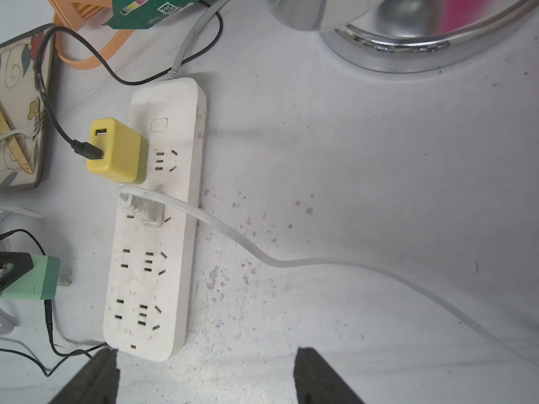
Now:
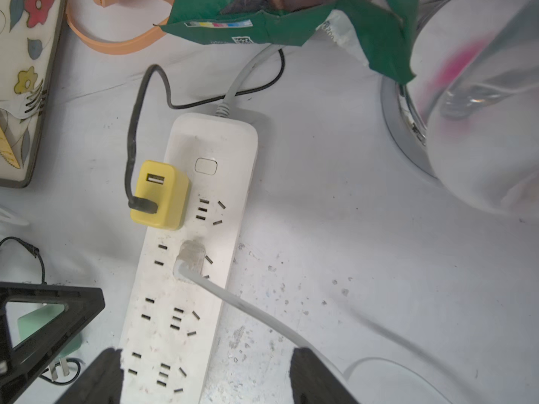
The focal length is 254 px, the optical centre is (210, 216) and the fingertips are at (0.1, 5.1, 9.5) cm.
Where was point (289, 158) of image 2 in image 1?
[238, 101]
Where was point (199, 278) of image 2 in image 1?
[161, 219]
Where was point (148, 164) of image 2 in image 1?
[96, 122]
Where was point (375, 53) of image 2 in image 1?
out of view
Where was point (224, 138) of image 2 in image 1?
[170, 96]
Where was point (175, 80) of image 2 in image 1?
[137, 70]
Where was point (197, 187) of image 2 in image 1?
[153, 143]
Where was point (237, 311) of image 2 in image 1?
[210, 253]
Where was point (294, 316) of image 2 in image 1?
[262, 245]
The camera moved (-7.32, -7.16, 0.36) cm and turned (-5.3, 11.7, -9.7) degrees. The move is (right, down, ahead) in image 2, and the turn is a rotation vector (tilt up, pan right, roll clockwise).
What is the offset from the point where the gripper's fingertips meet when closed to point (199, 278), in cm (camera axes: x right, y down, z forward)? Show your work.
Same point in image 1: (161, 219)
Lens distortion: small
Without the rotation = (161, 219) rotated by (5.3, -11.7, 9.7) degrees = (106, 181)
Parallax in y = 181 - 278 = -97 px
Pixels from centre = 181 - 216 = -35 px
Depth = (focal length × move down - pixels from centre × move ahead) / parallax = (254 × (-7.16) - (-35) × 0.36) / (-97) = (-1818.64 - (-12.6)) / (-97) = -1806.04 / (-97) = 18.6 cm
Right of the camera ≈ -0.8 cm
Down from the camera ≈ 4.2 cm
Offset = (right, down, depth) - fingertips = (-0.8, 4.2, 18.6) - (0.1, 5.1, 9.5) = (-0.9, -0.9, 9.1) cm
Between the fingers? no
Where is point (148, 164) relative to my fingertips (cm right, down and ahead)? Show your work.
Same point in image 1: (96, 122)
Lens distortion: small
Without the rotation = (96, 122) rotated by (5.3, -11.7, 9.7) degrees = (43, 55)
Parallax in y = 55 - 164 = -109 px
Pixels from centre = 55 - 216 = -161 px
Depth = (focal length × move down - pixels from centre × move ahead) / parallax = (254 × (-7.16) - (-161) × 0.36) / (-109) = (-1818.64 - (-57.96)) / (-109) = -1760.68 / (-109) = 16.2 cm
Right of the camera ≈ -3.9 cm
Down from the camera ≈ -3.1 cm
Offset = (right, down, depth) - fingertips = (-3.9, -3.1, 16.2) - (0.1, 5.1, 9.5) = (-4.0, -8.2, 6.7) cm
Between the fingers? no
